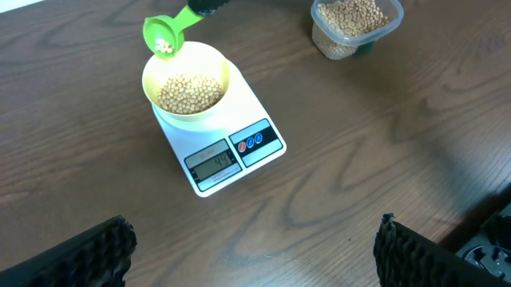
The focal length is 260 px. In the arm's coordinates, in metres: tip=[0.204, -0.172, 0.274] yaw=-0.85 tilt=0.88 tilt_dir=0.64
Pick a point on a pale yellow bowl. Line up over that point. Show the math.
Pale yellow bowl: pixel (200, 60)
Going straight down, the gripper lands at: (236, 252)
Offset right in the picture ≈ -0.065 m
Offset up in the picture ≈ 0.261 m
Picture right, in the arm's axes = (cos(yaw), sin(yaw)) = (cos(-0.85), sin(-0.85)) = (0.660, -0.751)
Picture up, in the arm's axes = (-sin(yaw), cos(yaw)) = (0.751, 0.660)
Move = offset right × picture right + offset up × picture up = -0.065 × (0.660, -0.751) + 0.261 × (0.751, 0.660) = (0.153, 0.221) m
Target = tip + move = (0.204, -0.172) + (0.153, 0.221) = (0.357, 0.049) m
Length of the move = √(0.153² + 0.221²) = 0.269 m
Lined up before moving (within 0.02 m)? 0.269 ≥ 0.02, so no
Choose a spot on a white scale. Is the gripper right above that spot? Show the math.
White scale: pixel (226, 146)
Going straight down, the gripper lands at: (236, 252)
Offset right in the picture ≈ -0.020 m
Offset up in the picture ≈ 0.143 m
Picture right, in the arm's axes = (cos(yaw), sin(yaw)) = (cos(-0.85), sin(-0.85)) = (0.660, -0.751)
Picture up, in the arm's axes = (-sin(yaw), cos(yaw)) = (0.751, 0.660)
Move = offset right × picture right + offset up × picture up = -0.020 × (0.660, -0.751) + 0.143 × (0.751, 0.660) = (0.094, 0.109) m
Target = tip + move = (0.204, -0.172) + (0.094, 0.109) = (0.298, -0.063) m
Length of the move = √(0.094² + 0.109²) = 0.144 m
Lined up (within 0.02 m)? 0.144 ≥ 0.02, so no
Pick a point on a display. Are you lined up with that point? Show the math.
Display: pixel (217, 163)
Going straight down, the gripper lands at: (236, 252)
Offset right in the picture ≈ -0.032 m
Offset up in the picture ≈ 0.118 m
Picture right, in the arm's axes = (cos(yaw), sin(yaw)) = (cos(-0.85), sin(-0.85)) = (0.660, -0.751)
Picture up, in the arm's axes = (-sin(yaw), cos(yaw)) = (0.751, 0.660)
Move = offset right × picture right + offset up × picture up = -0.032 × (0.660, -0.751) + 0.118 × (0.751, 0.660) = (0.067, 0.102) m
Target = tip + move = (0.204, -0.172) + (0.067, 0.102) = (0.271, -0.070) m
Length of the move = √(0.067² + 0.102²) = 0.122 m
Lined up (within 0.02 m)? 0.122 ≥ 0.02, so no
